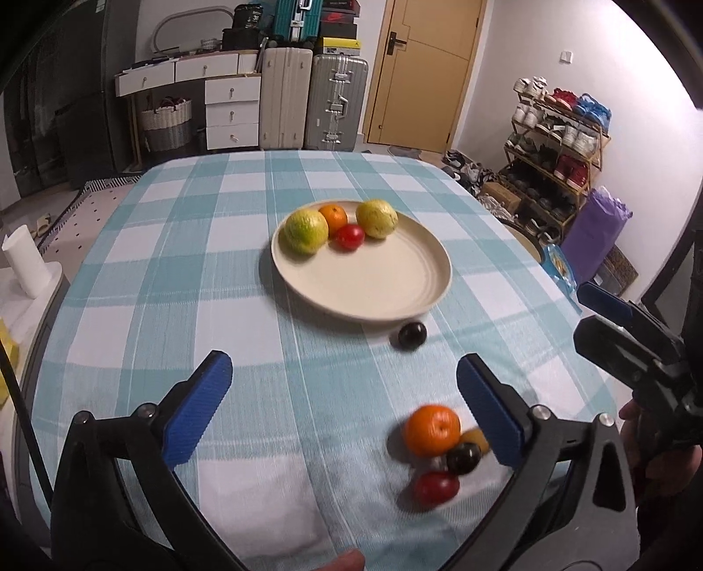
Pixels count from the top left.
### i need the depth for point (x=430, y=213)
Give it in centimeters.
42.1 cm

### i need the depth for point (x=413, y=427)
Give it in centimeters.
15.4 cm

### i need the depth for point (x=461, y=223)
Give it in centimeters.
41.6 cm

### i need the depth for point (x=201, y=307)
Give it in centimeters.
22.7 cm

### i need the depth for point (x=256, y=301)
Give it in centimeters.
24.3 cm

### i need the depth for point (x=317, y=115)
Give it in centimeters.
146.1 cm

